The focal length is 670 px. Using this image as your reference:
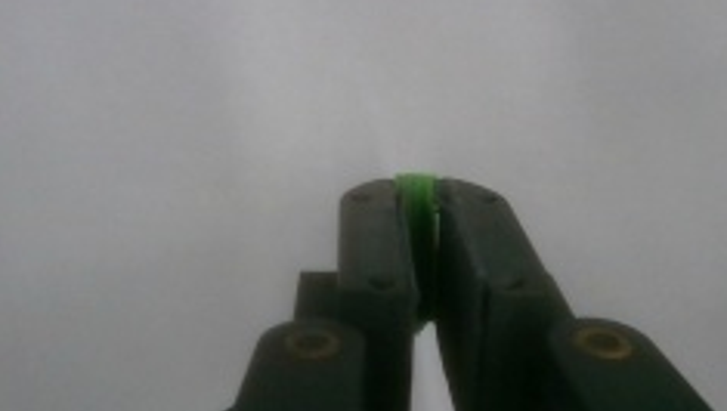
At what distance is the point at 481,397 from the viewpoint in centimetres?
6.8

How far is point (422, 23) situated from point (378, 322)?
8.8cm

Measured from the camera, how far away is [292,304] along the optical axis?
13.4cm

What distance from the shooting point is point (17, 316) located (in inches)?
5.22

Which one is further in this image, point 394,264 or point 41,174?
point 41,174

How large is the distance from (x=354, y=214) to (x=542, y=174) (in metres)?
0.07

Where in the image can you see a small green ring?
(416, 193)

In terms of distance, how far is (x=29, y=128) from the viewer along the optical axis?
0.14 metres

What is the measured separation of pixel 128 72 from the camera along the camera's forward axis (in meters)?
0.14

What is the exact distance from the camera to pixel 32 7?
137 millimetres

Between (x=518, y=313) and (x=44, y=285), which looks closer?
(x=518, y=313)

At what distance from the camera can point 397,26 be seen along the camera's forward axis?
138 mm

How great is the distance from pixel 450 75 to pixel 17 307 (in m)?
0.10

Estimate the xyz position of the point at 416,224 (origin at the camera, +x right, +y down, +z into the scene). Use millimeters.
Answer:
(7, 3, 94)

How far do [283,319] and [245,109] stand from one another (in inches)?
1.69

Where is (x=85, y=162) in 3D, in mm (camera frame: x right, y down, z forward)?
(-56, -9, 135)

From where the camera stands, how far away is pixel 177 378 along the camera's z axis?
0.13m
